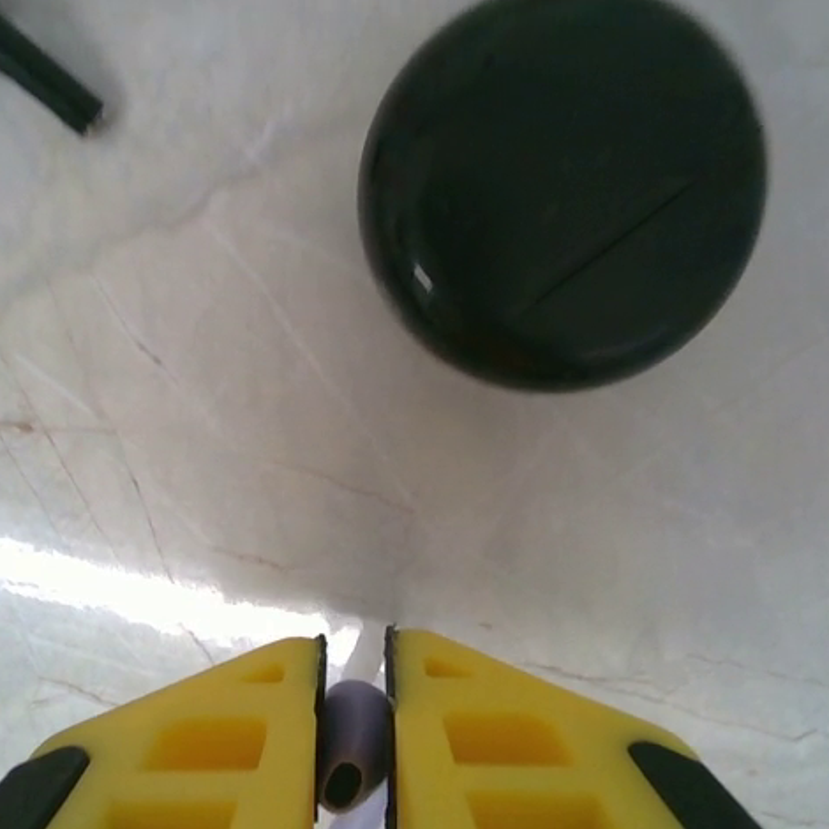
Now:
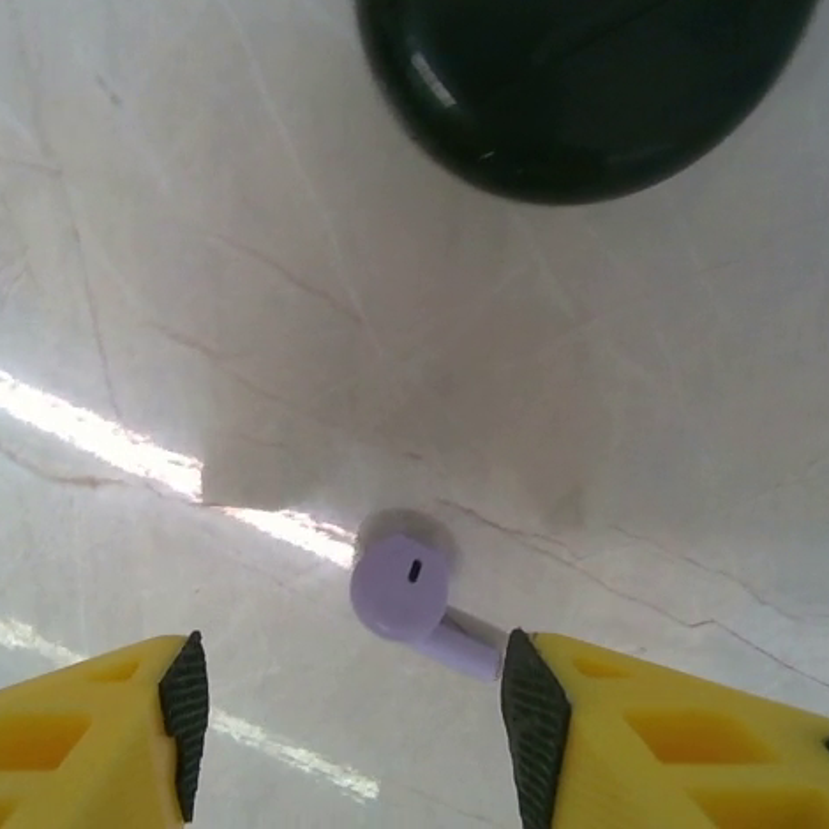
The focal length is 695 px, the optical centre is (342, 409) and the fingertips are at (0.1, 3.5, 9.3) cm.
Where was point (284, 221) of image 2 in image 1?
[328, 437]
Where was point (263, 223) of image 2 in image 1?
[309, 442]
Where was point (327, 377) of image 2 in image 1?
[391, 568]
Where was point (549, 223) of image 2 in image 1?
[572, 401]
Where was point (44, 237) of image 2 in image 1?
[106, 489]
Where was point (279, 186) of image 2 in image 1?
[318, 407]
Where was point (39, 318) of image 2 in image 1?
[108, 562]
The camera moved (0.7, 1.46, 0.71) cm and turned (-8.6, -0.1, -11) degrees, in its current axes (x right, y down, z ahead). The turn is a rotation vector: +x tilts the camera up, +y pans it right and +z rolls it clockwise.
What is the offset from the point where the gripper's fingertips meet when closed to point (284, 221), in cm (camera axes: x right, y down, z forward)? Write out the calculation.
Same point in image 1: (328, 437)
Lens distortion: small
Without the rotation = (328, 437) rotated by (8.6, 0.1, 11) degrees = (334, 330)
Shift in y = 330 - 221 = 109 px
Pixels from centre = 330 - 409 = -79 px
Depth = (focal length × move down - pixels from centre × move ahead) / shift = (695 × 1.46 - (-79) × 0.71) / 109 = (1014.7 - (-56.09)) / 109 = 1070.79 / 109 = 9.8 cm
Right of the camera = (x - centre x) × depth / focal length = (284 - 342) × 9.8 / 695 = -0.8 cm
Down from the camera = (y - centre y) × depth / focal length = (221 - 409) × 9.8 / 695 = -2.7 cm
Offset = (right, down, depth) - fingertips = (-0.8, -2.7, 9.8) - (0.1, 3.5, 9.3) = (-0.9, -6.2, 0.5) cm
Would the fingertips close on that exact spot? no
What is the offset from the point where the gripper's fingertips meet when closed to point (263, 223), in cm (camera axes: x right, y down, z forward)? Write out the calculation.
Same point in image 1: (309, 442)
Lens distortion: small
Without the rotation = (309, 442) rotated by (8.6, 0.1, 11) degrees = (314, 331)
Shift in y = 331 - 223 = 108 px
Pixels from centre = 331 - 409 = -78 px
Depth = (focal length × move down - pixels from centre × move ahead) / shift = (695 × 1.46 - (-78) × 0.71) / 108 = (1014.7 - (-55.38)) / 108 = 1070.08 / 108 = 9.9 cm
Right of the camera = (x - centre x) × depth / focal length = (263 - 342) × 9.9 / 695 = -1.1 cm
Down from the camera = (y - centre y) × depth / focal length = (223 - 409) × 9.9 / 695 = -2.6 cm
Offset = (right, down, depth) - fingertips = (-1.1, -2.6, 9.9) - (0.1, 3.5, 9.3) = (-1.2, -6.1, 0.6) cm
Would the fingertips close on that exact spot? no
